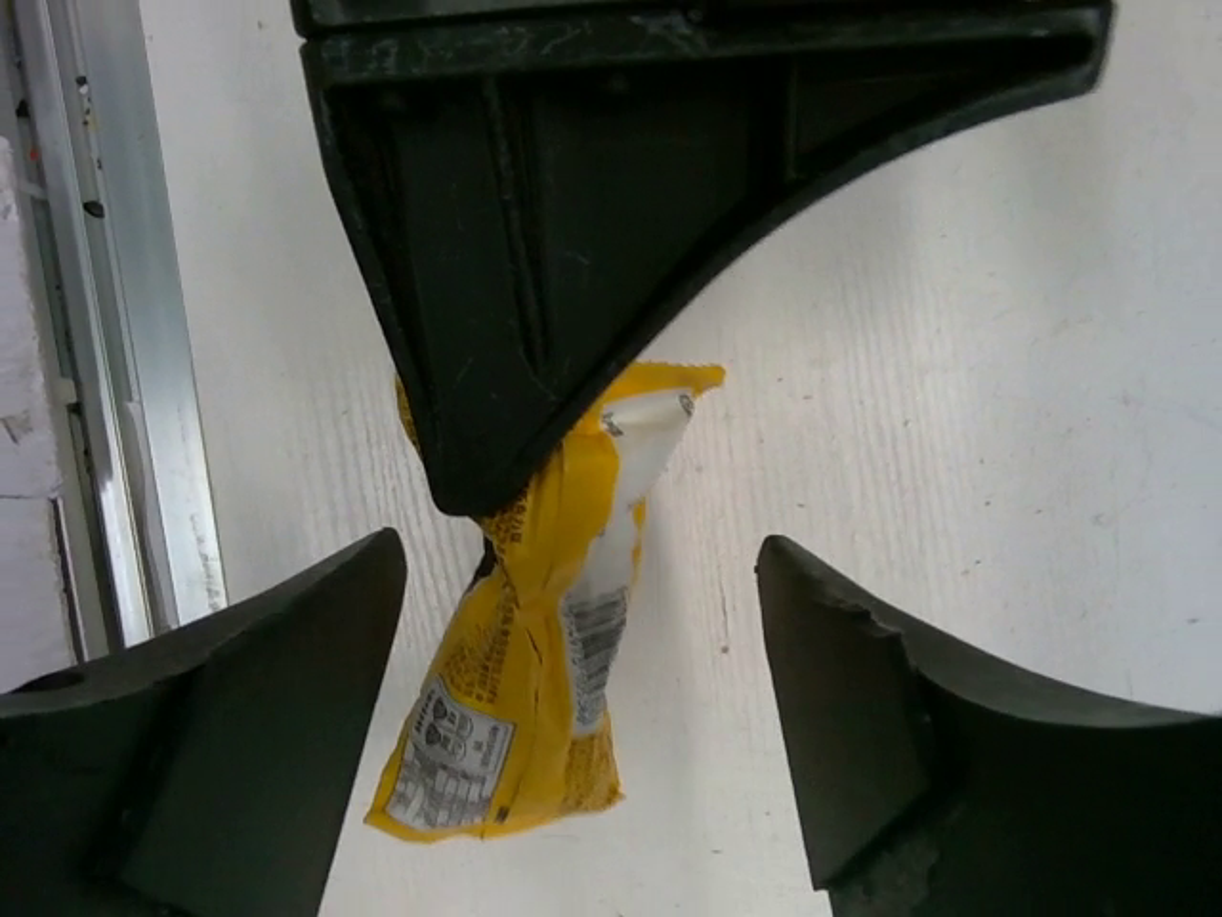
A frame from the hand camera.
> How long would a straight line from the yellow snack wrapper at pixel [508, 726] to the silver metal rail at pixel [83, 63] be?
248 mm
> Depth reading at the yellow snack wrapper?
155 mm
